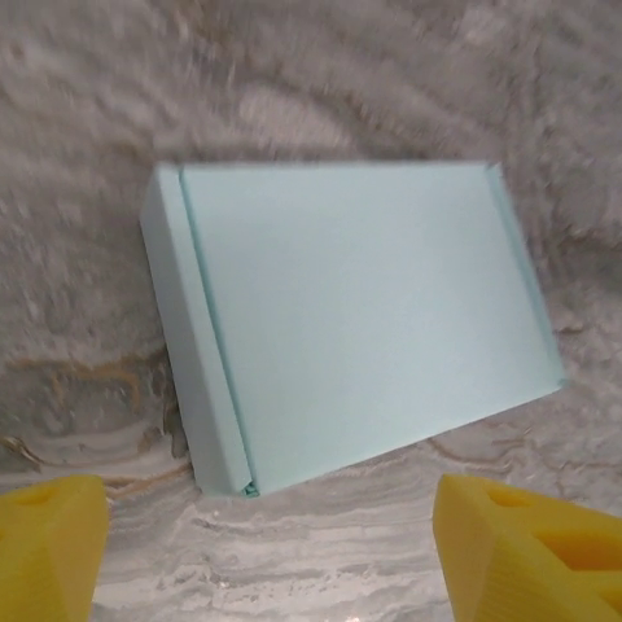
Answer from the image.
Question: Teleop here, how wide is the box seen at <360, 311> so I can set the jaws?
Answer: Roughly 10.0cm.

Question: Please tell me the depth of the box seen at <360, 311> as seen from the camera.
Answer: Somewhere near 17.3cm.

